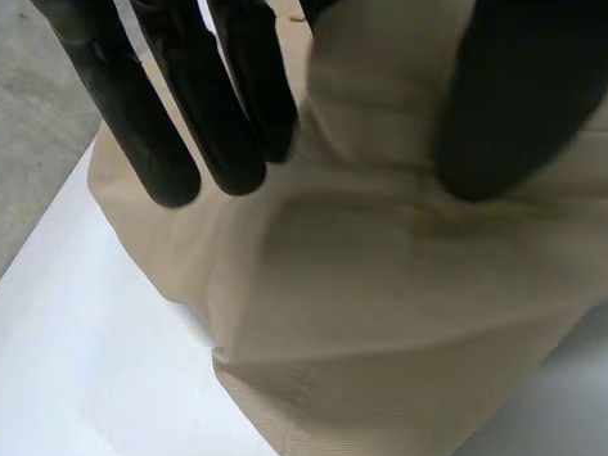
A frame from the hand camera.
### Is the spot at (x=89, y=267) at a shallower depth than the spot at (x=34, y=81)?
yes

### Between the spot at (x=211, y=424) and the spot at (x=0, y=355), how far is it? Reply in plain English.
It comes to 34 centimetres.

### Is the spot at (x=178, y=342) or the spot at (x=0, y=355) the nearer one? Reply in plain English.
The closer one is the spot at (x=178, y=342).

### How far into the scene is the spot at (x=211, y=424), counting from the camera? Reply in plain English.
I'd estimate 24 centimetres.

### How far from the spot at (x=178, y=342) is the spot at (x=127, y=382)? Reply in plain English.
Best guess: 4 centimetres.

